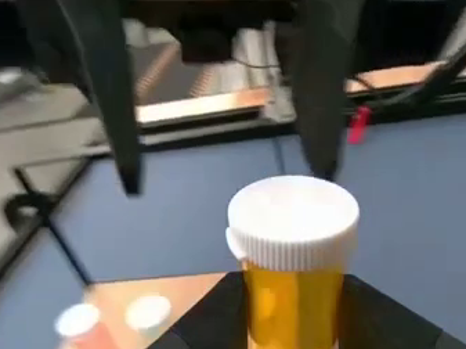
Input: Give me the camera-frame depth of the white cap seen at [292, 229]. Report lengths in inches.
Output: 3.3 in
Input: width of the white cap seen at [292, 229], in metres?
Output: 0.025 m
